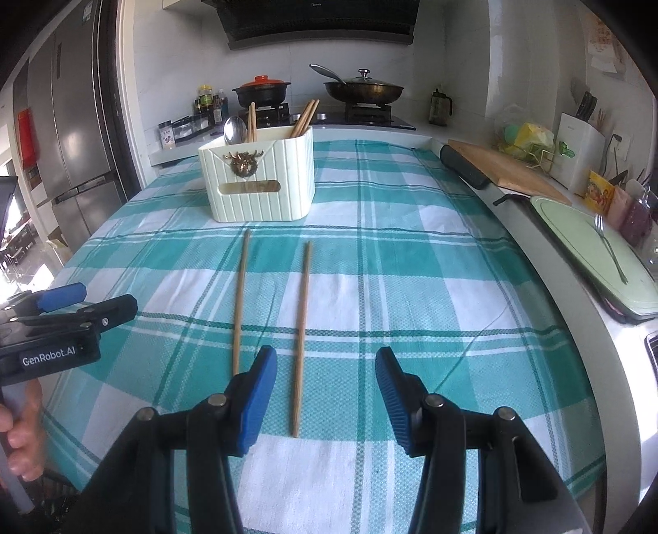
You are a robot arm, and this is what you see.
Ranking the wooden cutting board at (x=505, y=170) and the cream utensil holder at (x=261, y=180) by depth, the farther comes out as the wooden cutting board.
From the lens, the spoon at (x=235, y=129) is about 362 mm away.
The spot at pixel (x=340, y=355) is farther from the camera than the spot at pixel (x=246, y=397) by 129 mm.
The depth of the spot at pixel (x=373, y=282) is 267 mm.
